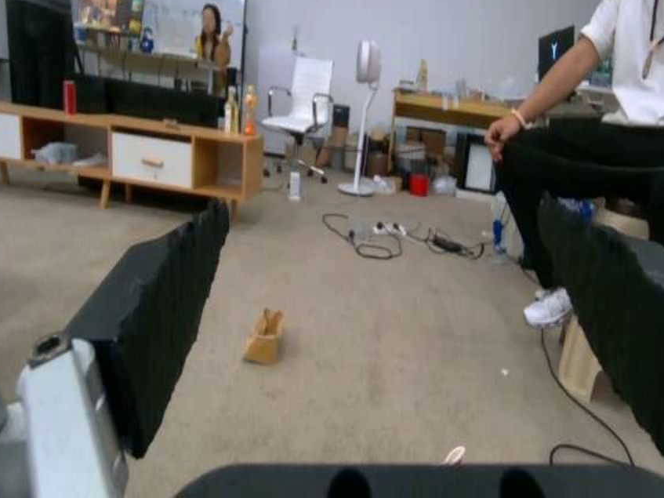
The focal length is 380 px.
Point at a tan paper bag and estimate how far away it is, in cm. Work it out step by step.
Pixel: (265, 336)
Endpoints: (252, 333), (281, 340)
Apparent size = √((281 - 252)² + (340 - 333)²) = 30 px
Physical size ≈ 8.5 cm
Distance = focal length × physical size / apparent size = 380 × 8.5 / 30 = 107.7 cm
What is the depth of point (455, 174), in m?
4.286
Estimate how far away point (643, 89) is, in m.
1.183
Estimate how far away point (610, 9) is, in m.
1.271
